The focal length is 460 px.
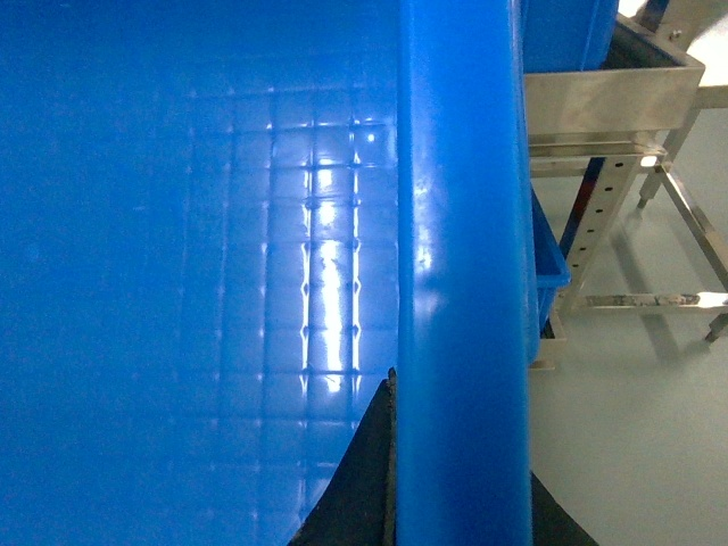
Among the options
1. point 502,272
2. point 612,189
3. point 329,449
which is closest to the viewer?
point 502,272

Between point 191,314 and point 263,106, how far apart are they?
0.112 m

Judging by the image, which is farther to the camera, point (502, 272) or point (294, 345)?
point (294, 345)

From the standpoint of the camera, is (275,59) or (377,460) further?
(275,59)

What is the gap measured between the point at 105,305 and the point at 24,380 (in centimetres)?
5.4

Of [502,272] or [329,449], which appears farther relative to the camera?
[329,449]

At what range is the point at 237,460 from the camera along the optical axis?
20.9 centimetres

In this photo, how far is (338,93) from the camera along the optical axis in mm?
230

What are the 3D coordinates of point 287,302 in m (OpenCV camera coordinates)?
(-0.041, 0.009, 0.219)

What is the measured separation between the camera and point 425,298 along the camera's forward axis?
0.064 meters

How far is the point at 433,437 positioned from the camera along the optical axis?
6.3 cm

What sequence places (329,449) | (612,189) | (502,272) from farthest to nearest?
(612,189)
(329,449)
(502,272)

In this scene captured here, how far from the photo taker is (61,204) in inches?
9.33

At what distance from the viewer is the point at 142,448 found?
0.704 ft

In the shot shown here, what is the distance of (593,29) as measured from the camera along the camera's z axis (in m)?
0.461

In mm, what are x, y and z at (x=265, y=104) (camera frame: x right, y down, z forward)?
(-55, -93, 235)

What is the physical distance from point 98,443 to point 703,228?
1489mm

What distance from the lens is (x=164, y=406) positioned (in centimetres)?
21.7

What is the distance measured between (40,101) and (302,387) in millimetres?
207

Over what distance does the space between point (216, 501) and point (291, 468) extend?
3.8 cm

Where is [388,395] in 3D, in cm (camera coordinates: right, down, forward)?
(0.3, 2.1, 8.6)

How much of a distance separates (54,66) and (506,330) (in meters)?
0.285

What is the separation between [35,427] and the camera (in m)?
0.221
